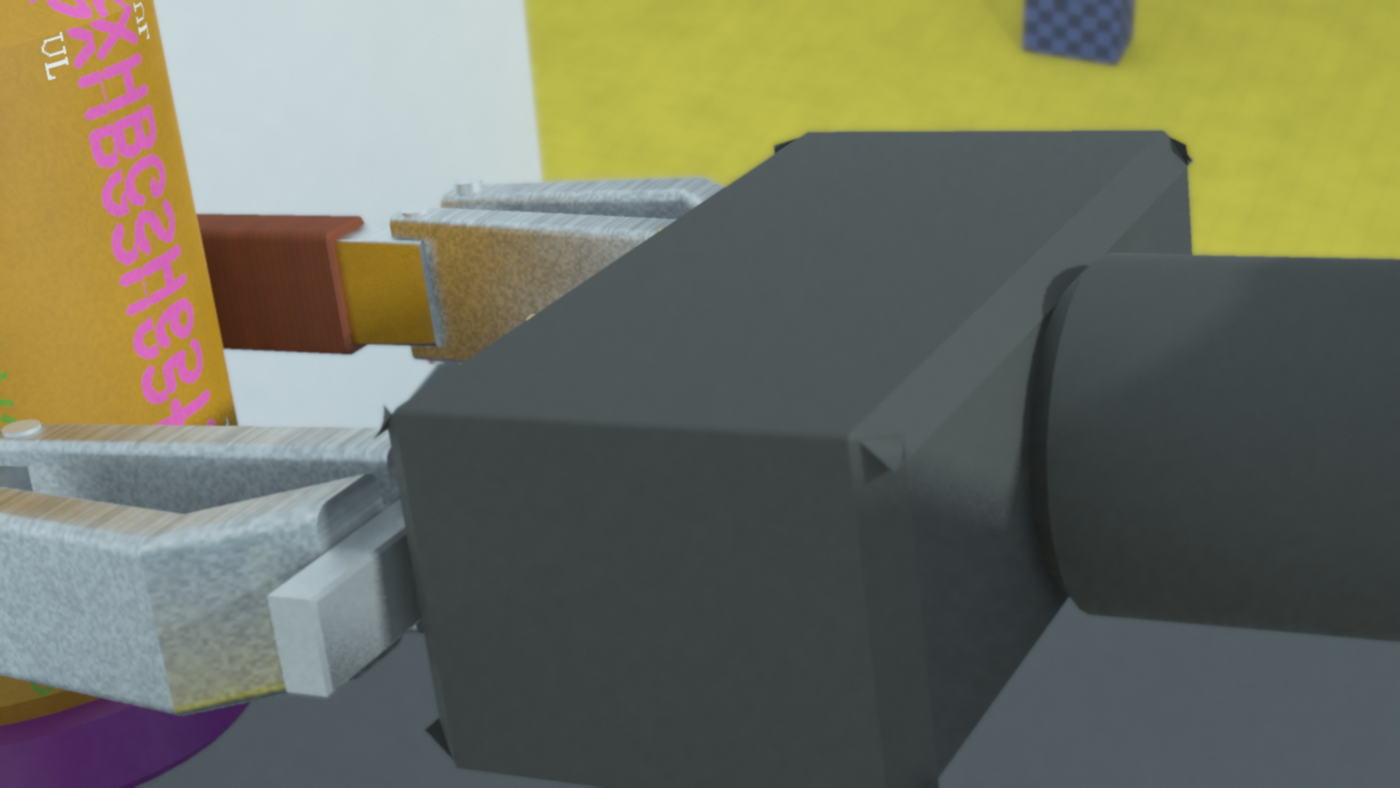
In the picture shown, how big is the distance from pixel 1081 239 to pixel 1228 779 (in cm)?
30.1

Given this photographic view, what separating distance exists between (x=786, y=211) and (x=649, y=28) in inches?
94.05

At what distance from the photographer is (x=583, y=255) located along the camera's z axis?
0.339 metres

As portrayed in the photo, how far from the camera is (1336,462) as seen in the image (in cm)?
24.1

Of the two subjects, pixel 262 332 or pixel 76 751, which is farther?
pixel 262 332

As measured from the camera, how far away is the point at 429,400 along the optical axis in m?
0.248

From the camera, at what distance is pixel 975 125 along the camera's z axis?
96.89 inches

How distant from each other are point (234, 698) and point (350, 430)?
33 mm

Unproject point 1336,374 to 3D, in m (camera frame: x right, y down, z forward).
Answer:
(0.064, -0.002, 0.243)

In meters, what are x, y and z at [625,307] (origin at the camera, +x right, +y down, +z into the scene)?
(-0.008, -0.010, 0.269)

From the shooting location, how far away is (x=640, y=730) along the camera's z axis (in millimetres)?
247

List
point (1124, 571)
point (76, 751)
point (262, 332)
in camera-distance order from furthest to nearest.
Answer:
point (262, 332) > point (76, 751) > point (1124, 571)

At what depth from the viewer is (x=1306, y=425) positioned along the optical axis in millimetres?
242

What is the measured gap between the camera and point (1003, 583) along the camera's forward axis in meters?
0.253

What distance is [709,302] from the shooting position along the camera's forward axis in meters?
0.267

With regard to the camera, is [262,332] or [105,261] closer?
[105,261]

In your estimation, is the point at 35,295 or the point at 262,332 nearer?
the point at 35,295

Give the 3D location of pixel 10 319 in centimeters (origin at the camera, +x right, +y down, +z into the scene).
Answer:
(-8.9, -1.0, 31.3)

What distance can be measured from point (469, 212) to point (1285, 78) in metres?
2.264

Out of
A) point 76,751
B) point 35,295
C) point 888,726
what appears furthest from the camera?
point 76,751

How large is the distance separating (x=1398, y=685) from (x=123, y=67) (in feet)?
1.195

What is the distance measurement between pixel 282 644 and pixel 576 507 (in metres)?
0.034

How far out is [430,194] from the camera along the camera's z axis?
0.666 m
